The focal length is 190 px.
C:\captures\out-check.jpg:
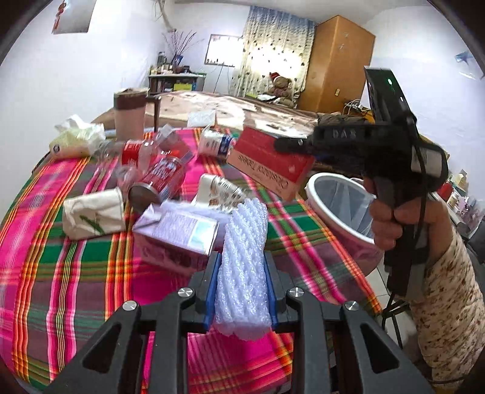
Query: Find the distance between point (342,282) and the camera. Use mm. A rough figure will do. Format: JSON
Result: {"value_mm": 191}
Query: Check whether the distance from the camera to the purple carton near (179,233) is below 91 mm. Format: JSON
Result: {"value": false}
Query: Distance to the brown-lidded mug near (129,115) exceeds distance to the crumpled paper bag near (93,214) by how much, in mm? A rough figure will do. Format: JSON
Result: {"value_mm": 153}
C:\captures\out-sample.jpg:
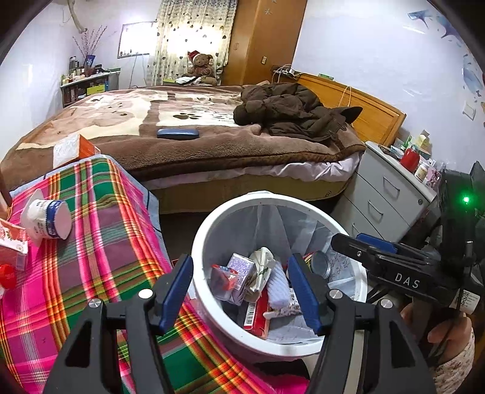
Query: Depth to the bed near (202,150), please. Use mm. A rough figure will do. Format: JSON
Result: {"value_mm": 498}
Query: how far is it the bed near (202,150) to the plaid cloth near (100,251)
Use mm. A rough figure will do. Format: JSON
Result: {"value_mm": 398}
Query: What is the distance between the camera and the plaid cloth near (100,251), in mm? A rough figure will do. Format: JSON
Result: {"value_mm": 167}
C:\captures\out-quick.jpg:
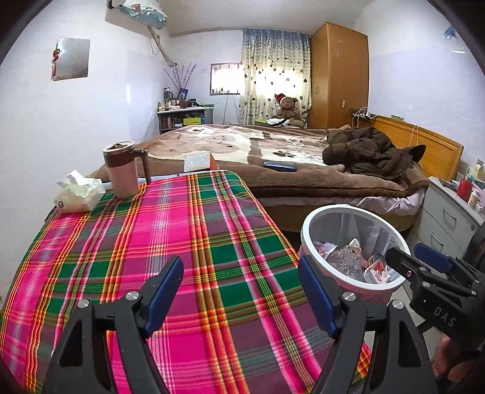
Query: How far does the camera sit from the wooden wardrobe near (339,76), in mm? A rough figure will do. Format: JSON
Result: {"value_mm": 1431}
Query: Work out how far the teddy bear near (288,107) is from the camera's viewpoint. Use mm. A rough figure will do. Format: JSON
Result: {"value_mm": 2270}
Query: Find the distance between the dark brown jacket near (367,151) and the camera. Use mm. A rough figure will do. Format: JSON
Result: {"value_mm": 751}
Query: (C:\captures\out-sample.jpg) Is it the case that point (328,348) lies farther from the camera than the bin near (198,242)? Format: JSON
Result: {"value": false}
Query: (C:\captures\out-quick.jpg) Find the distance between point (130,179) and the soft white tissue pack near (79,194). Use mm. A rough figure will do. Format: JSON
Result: {"value_mm": 144}
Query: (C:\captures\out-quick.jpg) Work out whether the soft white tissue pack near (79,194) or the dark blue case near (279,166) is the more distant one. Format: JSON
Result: {"value": "dark blue case"}
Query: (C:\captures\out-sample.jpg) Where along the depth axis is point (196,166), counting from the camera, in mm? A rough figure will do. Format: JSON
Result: {"value_mm": 495}
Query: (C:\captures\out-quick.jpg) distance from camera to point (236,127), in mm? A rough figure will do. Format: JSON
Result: {"value_mm": 1664}
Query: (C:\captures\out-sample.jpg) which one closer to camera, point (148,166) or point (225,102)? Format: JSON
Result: {"value": "point (148,166)"}
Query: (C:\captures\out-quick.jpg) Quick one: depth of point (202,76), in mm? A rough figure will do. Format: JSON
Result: {"value_mm": 2207}
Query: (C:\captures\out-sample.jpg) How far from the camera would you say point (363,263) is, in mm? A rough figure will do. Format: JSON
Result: {"value_mm": 130}
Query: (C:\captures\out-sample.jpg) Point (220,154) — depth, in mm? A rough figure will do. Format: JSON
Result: {"value_mm": 515}
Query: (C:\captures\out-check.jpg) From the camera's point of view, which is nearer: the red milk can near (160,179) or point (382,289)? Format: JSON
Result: {"value": "red milk can near (160,179)"}
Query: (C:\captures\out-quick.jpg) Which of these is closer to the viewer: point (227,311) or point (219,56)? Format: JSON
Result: {"value": "point (227,311)"}
